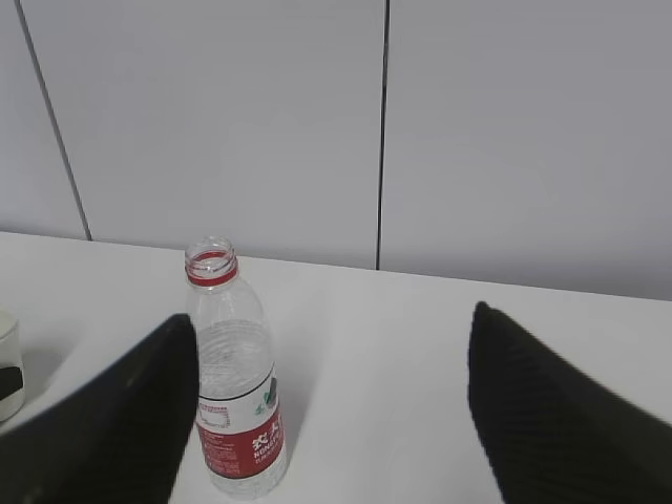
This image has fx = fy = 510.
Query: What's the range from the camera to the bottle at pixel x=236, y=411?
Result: About 35 cm.
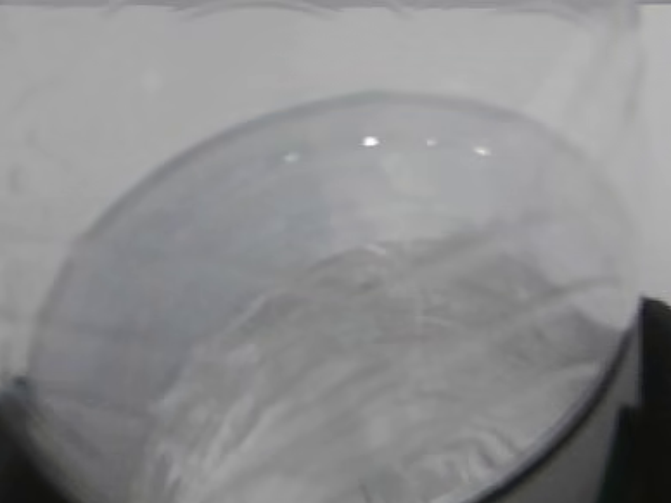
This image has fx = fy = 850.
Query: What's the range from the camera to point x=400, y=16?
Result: About 41 cm.
